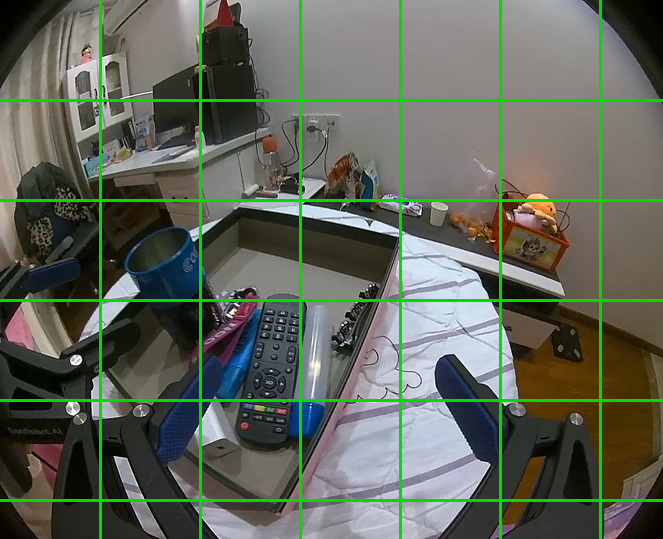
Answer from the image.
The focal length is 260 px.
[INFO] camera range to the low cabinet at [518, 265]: 79.4 cm.
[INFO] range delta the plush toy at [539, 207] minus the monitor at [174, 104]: -27.8 cm.
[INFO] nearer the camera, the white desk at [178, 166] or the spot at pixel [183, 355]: The spot at pixel [183, 355].
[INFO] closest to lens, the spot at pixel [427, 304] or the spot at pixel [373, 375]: The spot at pixel [373, 375].
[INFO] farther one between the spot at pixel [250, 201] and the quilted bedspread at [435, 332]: The spot at pixel [250, 201].
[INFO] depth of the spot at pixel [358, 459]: 16.1 cm.
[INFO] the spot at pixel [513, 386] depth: 19.1 cm.
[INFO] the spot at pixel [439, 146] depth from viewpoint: 86.6 cm.
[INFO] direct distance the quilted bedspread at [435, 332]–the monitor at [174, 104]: 160.6 cm.
